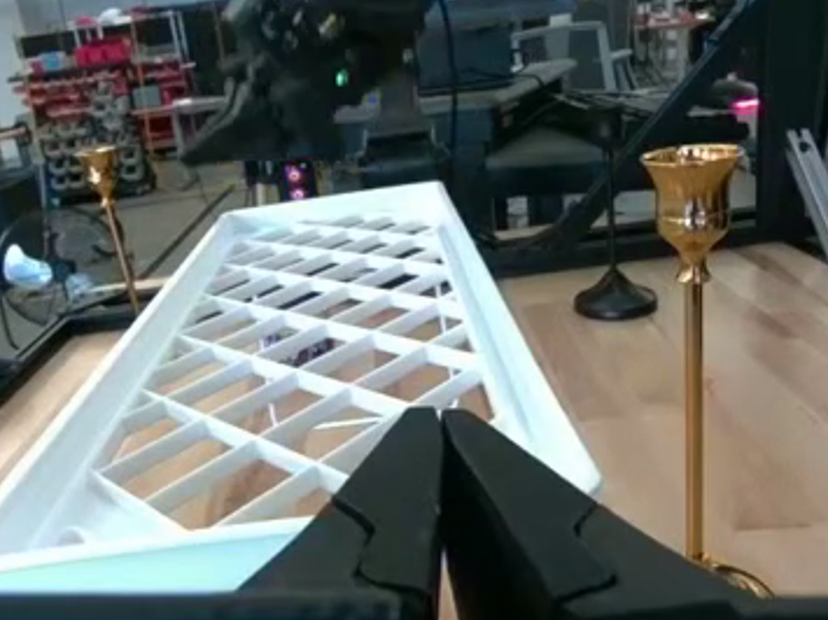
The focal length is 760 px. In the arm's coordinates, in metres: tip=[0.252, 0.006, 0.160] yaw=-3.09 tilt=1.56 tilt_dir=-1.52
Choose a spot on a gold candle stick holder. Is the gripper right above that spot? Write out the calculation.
Gold candle stick holder: pixel (686, 168)
Where the gripper would land: below the image
Error right in the image ≈ 0.096 m
Error up in the image ≈ 0.153 m
Image right, in the arm's axes = (cos(yaw), sin(yaw)) = (cos(-3.09), sin(-3.09)) = (-0.999, -0.052)
Image up, in the arm's axes = (-sin(yaw), cos(yaw)) = (0.052, -0.999)
Move = error right × image right + error up × image up = 0.096 × (-0.999, -0.052) + 0.153 × (0.052, -0.999) = (-0.088, -0.158) m
Goal = tip + move = (0.252, 0.006) + (-0.088, -0.158) = (0.164, -0.152) m
Length of the move = √((-0.088)² + (-0.158)²) = 0.181 m
Lined up (within 0.02 m)? 0.181 ≥ 0.02, so no
